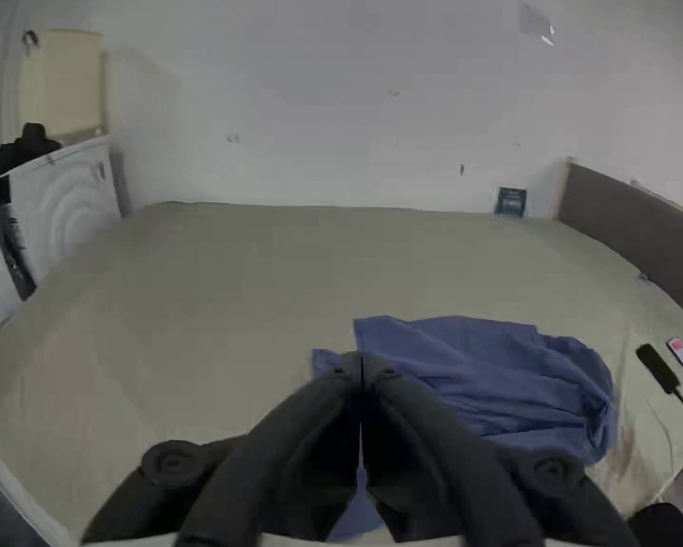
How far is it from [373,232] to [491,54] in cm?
95.4

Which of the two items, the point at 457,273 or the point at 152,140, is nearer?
the point at 457,273

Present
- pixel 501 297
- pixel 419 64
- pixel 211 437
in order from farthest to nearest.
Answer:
pixel 419 64
pixel 501 297
pixel 211 437

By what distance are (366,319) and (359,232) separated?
1.474ft

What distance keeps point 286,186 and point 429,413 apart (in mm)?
1076

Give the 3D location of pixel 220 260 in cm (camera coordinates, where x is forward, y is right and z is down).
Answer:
(70.3, -33.4, -3.1)

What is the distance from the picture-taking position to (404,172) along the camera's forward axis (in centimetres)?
103.4

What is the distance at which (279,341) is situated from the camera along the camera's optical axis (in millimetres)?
462

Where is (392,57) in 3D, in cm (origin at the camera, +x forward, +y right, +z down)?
(79.5, 17.9, -81.9)

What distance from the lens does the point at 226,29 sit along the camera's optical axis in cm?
69.6

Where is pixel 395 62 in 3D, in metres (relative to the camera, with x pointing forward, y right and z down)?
(0.805, 0.191, -0.803)

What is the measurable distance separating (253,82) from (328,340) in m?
0.96

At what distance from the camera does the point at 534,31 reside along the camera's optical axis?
668 millimetres

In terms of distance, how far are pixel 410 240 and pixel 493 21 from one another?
1068 mm

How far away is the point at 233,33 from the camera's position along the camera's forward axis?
709 mm

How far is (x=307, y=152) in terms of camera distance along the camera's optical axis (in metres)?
0.98

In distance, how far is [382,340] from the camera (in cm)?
43.5

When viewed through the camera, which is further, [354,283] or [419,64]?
[419,64]

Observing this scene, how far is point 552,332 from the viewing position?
452 millimetres

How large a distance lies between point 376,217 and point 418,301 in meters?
0.53

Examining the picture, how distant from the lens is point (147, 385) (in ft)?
1.12

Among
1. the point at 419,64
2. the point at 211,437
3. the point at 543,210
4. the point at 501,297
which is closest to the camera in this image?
the point at 211,437

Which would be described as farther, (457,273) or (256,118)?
(256,118)
